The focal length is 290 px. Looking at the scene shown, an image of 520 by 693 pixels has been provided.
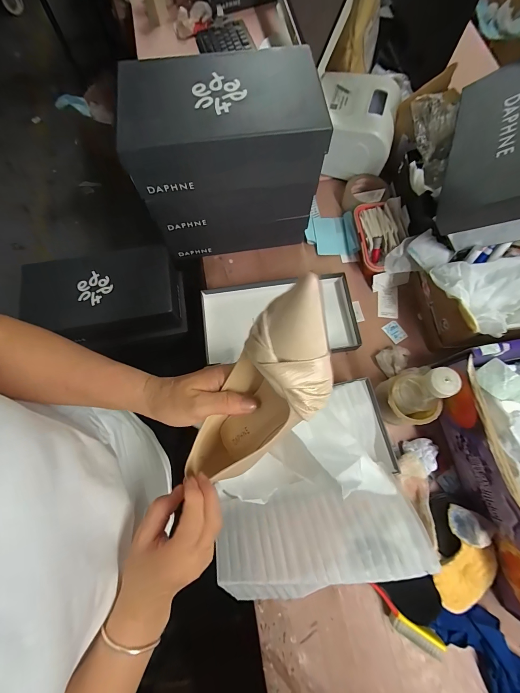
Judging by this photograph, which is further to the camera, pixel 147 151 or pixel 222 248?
pixel 222 248

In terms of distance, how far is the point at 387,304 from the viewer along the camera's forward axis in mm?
627

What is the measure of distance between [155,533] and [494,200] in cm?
59.2

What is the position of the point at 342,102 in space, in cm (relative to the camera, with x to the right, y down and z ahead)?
(17.6, -52.2, 62.5)

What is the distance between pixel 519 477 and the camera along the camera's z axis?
428mm

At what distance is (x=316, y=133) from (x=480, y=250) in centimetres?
33.1

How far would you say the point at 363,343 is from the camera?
597 millimetres

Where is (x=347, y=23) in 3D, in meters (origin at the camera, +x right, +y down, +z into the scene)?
(0.171, -0.629, 0.570)

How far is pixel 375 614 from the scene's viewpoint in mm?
464

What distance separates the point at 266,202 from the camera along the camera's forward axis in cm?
53.1

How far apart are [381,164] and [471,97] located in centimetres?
18.4

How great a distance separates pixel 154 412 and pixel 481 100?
712 mm

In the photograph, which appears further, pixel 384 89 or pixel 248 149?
pixel 384 89

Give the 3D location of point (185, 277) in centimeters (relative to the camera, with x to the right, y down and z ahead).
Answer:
(-17.4, -16.3, 68.7)

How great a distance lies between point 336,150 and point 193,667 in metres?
1.488

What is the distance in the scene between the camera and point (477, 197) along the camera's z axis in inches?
17.01

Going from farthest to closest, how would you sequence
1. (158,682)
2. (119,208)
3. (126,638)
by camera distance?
1. (119,208)
2. (158,682)
3. (126,638)

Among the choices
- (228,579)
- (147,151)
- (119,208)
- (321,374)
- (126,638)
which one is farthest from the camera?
(119,208)

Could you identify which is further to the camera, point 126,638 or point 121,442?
point 121,442

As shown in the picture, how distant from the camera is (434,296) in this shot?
56.9 centimetres

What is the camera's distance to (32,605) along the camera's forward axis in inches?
7.36

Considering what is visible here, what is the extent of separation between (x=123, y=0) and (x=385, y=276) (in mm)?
1276

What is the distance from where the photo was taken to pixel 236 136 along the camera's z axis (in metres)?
0.400
